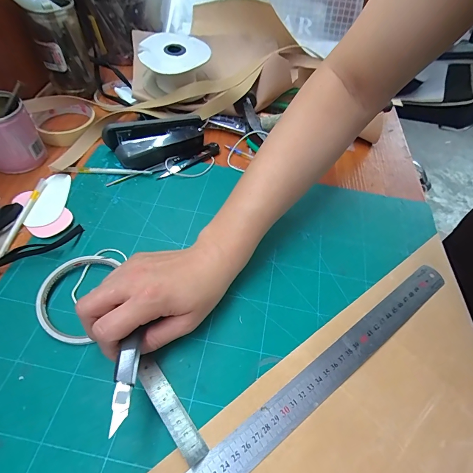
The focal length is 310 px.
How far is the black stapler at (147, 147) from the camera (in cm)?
41.5
